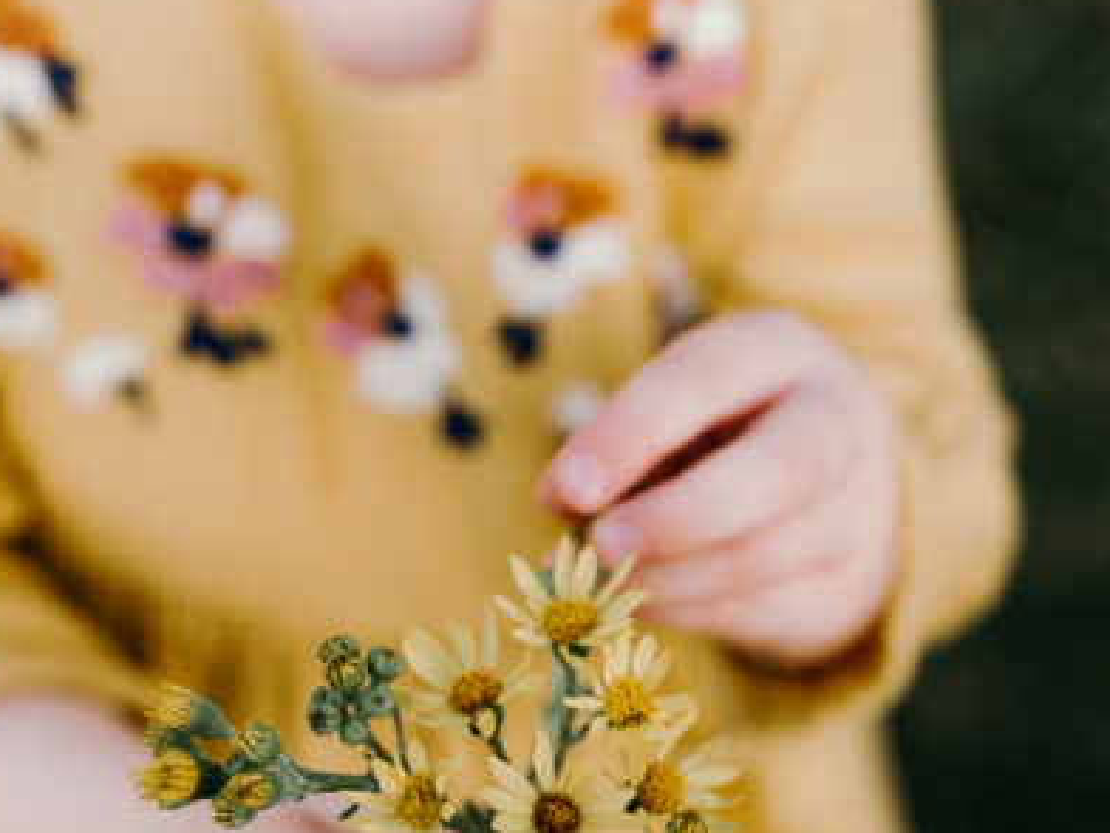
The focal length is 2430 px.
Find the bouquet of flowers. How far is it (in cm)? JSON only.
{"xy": [536, 800], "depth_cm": 36.8}
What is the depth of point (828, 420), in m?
0.468
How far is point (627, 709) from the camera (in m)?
0.366
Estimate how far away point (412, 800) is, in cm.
36.4
